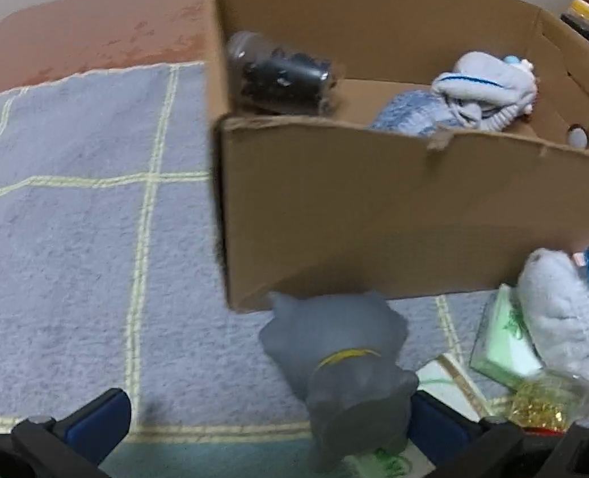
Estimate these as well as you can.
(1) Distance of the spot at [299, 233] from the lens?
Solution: It's roughly 0.151 m from the lens.
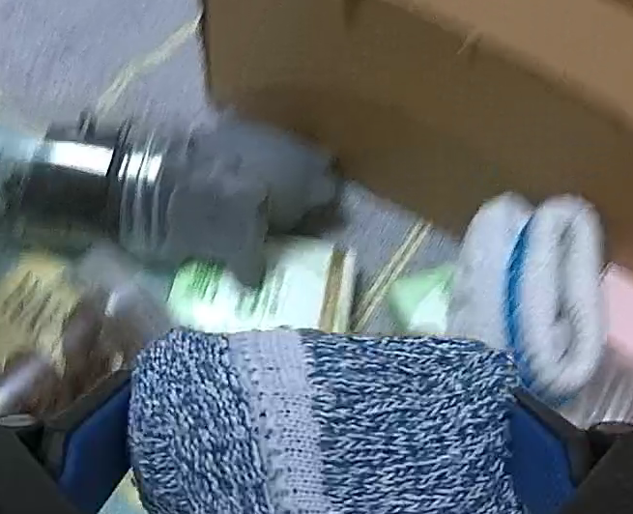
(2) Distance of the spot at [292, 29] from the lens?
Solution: It's roughly 0.246 m from the lens.
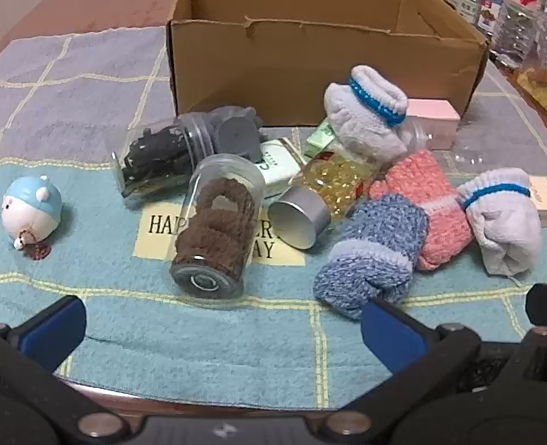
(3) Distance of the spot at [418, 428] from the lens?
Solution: It's roughly 0.060 m from the lens.
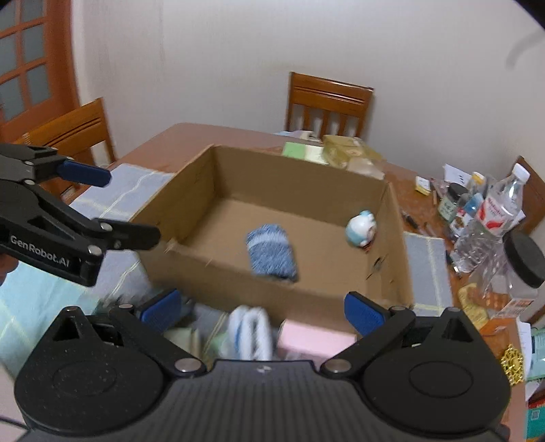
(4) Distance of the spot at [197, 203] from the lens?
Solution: It's roughly 0.390 m from the lens.
